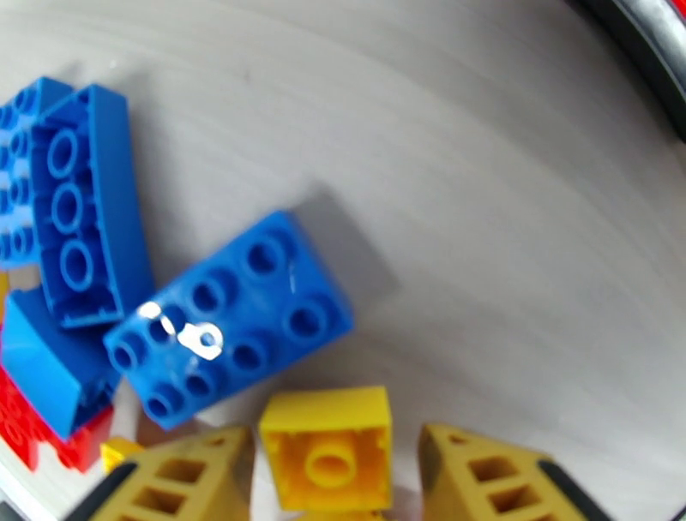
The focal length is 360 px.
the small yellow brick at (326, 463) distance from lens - 8 cm
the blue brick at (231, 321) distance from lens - 8 cm
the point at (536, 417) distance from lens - 10 cm
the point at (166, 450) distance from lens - 7 cm
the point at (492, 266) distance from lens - 9 cm
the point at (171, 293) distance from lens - 8 cm
